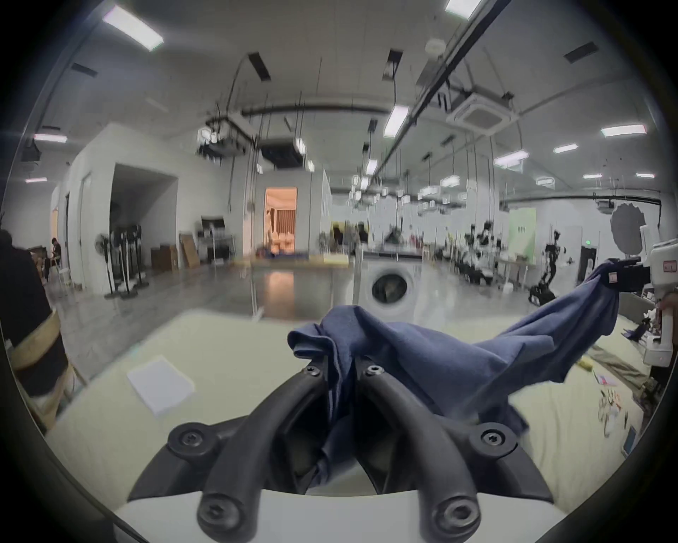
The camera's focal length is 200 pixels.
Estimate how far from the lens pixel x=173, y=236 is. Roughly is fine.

3.7 m.

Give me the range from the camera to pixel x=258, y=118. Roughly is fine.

4.9 m.

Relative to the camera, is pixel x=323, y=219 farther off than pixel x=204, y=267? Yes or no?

Yes.

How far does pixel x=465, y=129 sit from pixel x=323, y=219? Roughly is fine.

6.4 m.

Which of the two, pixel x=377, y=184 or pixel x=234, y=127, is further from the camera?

Pixel x=377, y=184.

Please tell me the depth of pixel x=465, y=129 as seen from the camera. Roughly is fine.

5.2 m.

